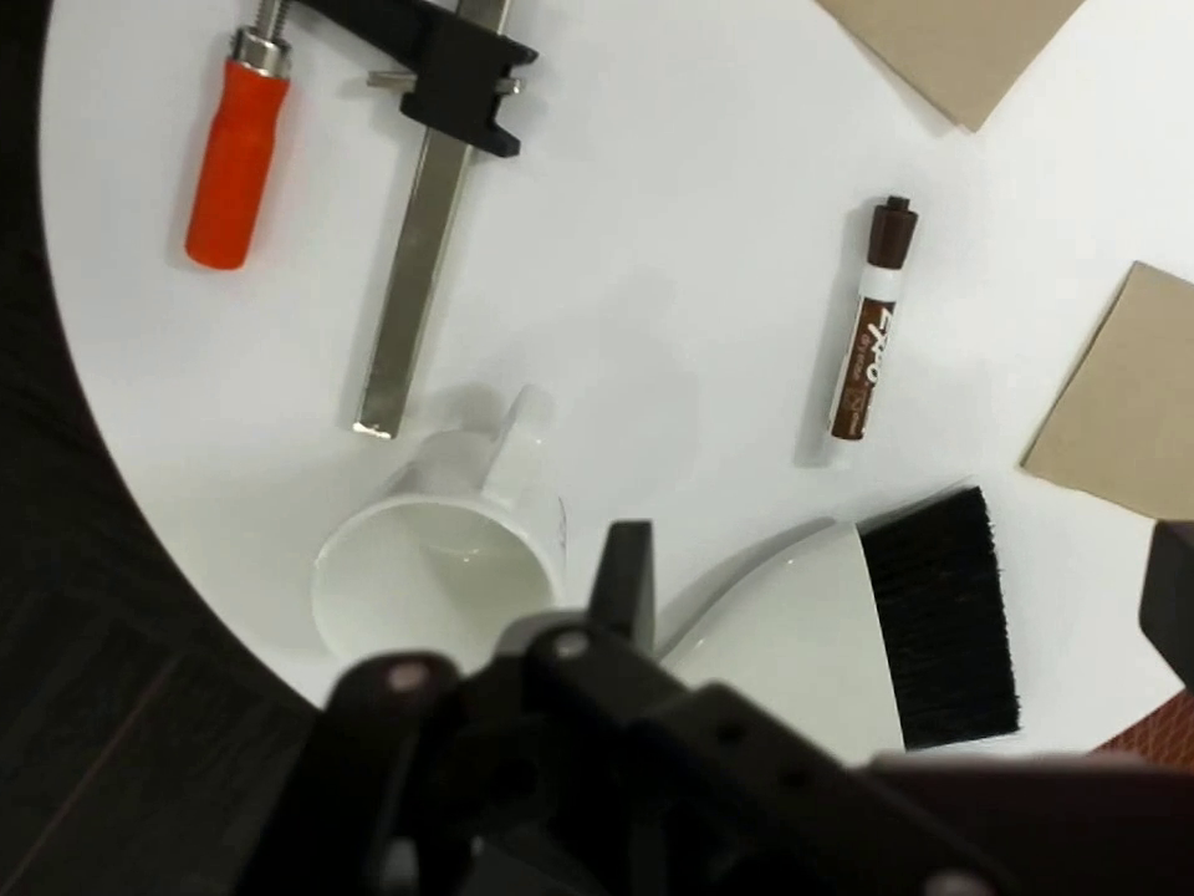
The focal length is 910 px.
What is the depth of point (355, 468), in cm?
41.1
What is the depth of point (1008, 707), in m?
0.48
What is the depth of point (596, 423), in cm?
41.3
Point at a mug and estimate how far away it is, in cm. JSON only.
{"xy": [438, 564], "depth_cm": 39.5}
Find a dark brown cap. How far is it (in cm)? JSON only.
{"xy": [892, 219], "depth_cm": 37.2}
